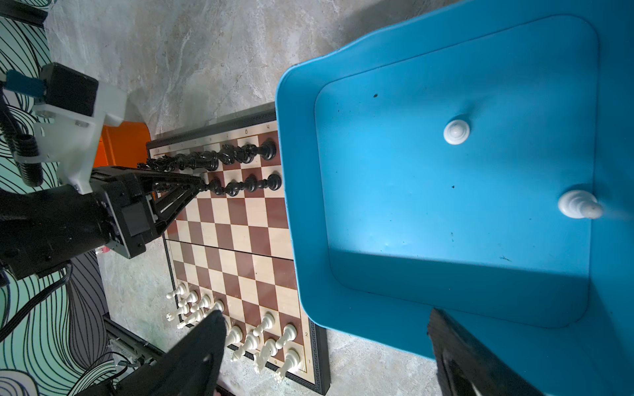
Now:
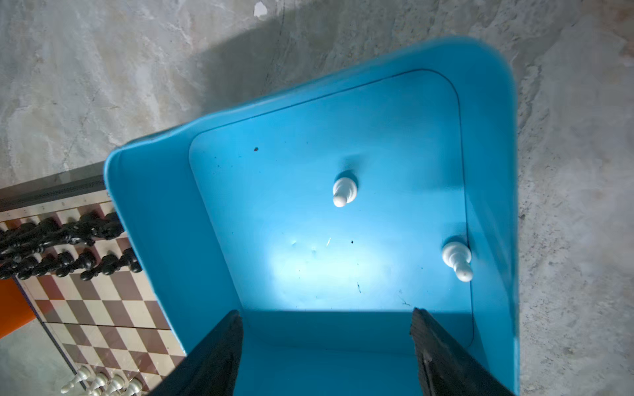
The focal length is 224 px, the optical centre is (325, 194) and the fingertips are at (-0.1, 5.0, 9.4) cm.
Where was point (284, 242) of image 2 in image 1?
[382, 184]
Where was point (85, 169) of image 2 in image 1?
[229, 115]
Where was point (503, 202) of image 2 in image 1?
out of view
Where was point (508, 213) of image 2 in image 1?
out of view
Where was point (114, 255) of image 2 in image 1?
[236, 182]
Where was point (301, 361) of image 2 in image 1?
[378, 303]
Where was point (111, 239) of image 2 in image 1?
[240, 166]
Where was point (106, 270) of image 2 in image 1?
[233, 192]
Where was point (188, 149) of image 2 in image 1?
[317, 94]
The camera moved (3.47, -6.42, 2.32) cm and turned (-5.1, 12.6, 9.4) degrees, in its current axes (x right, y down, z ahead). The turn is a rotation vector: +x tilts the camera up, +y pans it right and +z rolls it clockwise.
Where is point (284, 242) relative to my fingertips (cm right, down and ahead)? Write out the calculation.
In image 1: (382, 184)
Lens distortion: small
Without the rotation = (382, 184) rotated by (5.1, -12.6, -9.4) degrees = (328, 159)
Parallax in y = 159 − 242 = -83 px
Pixels from centre = 159 − 194 = -35 px
Depth = (focal length × move down − pixels from centre × move ahead) ÷ parallax = (224 × (-6.42) − (-35) × 2.32) ÷ (-83) = (-1438.08 − (-81.2)) ÷ (-83) = -1356.88 ÷ (-83) = 16.3 cm
Right of the camera ≈ -3.0 cm
Down from the camera ≈ 3.3 cm
From the fingertips = (right, down, depth) − fingertips = (-3.0, 3.3, 16.3) − (-0.1, 5.0, 9.4) = (-2.9, -1.7, 6.9) cm
Between the fingers? no
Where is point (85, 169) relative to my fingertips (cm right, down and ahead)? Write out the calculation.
In image 1: (229, 115)
Lens distortion: small, but non-square pixels can throw off triangulation
Depth ≈ 20.6 cm
Right of the camera ≈ -22.3 cm
Down from the camera ≈ -2.2 cm
From the fingertips = (right, down, depth) − fingertips = (-22.3, -2.2, 20.6) − (-0.1, 5.0, 9.4) = (-22.2, -7.2, 11.2) cm
Between the fingers? no
